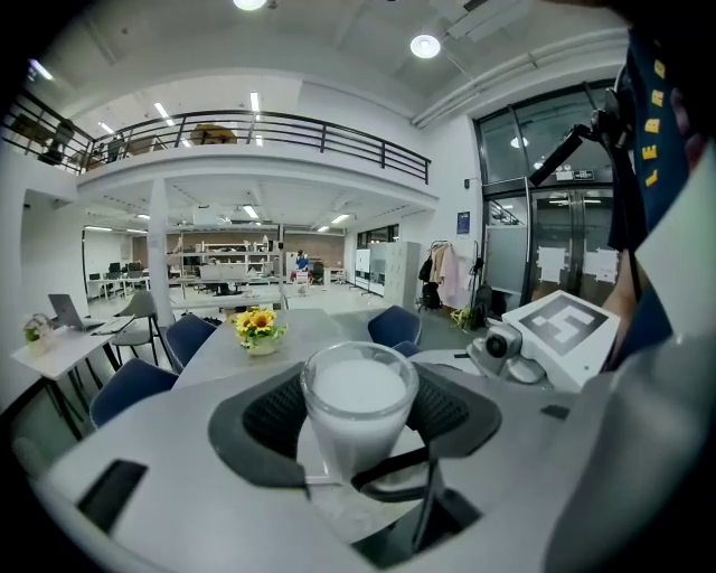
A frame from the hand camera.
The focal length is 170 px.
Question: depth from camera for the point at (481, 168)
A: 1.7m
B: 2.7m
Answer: B: 2.7m

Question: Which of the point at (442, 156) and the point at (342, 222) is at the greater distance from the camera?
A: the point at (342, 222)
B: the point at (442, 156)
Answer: A: the point at (342, 222)

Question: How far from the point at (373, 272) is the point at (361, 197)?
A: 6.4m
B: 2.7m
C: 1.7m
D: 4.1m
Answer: B: 2.7m

